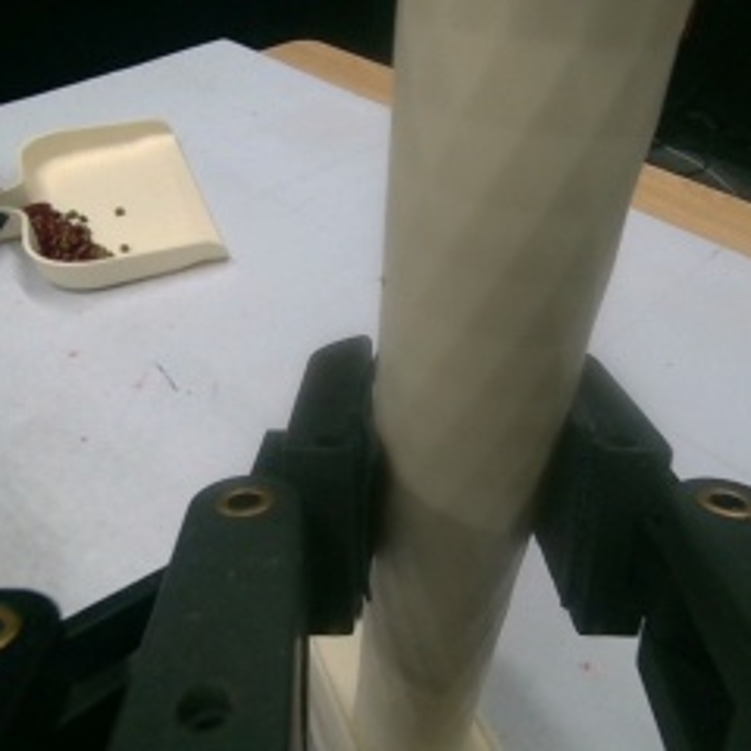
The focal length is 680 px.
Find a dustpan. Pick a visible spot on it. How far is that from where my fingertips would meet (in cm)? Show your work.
Where the fingertips would meet: at (446, 414), depth ≈ 11.2 cm
Dustpan: at (129, 189), depth ≈ 44.7 cm
Forward = object depth − fingertip depth = 44.7 − 11.2 = 33.5 cm
Right of the fingertips ≈ -18.2 cm
Down from the fingertips ≈ -12.9 cm
Straight-line distance = √(forward² + right² + down²) = √(33.5² + (-18.2)² + (-12.9)²) = 40.2 cm
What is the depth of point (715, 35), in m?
1.708
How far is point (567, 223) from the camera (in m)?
0.062
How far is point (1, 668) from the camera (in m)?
0.052
